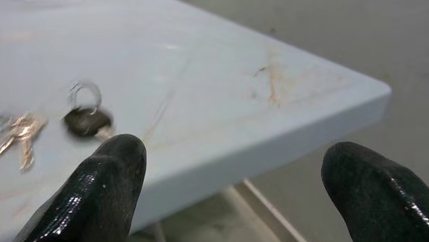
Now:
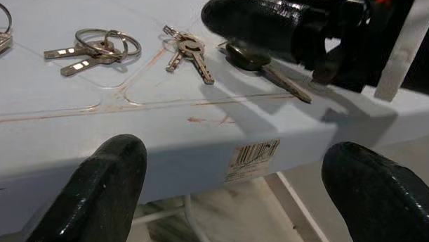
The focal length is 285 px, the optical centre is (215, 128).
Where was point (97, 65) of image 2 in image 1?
out of view
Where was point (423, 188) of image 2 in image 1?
on the gripper
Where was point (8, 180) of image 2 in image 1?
out of view
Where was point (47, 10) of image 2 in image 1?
out of view
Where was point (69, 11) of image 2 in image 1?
out of view
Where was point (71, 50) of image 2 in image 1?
out of view
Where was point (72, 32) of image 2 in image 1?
out of view
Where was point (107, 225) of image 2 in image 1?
on the gripper
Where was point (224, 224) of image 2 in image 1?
out of view
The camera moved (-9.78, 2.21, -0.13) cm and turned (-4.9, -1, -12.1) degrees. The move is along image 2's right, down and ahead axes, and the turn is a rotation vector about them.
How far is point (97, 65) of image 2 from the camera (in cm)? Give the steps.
Same point in image 1: out of view, so can't triangulate
Depth ~ 17.3 cm
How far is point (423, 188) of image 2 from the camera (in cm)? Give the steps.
Same point in image 1: it moves with the camera, so can't triangulate
Depth ~ 6.7 cm
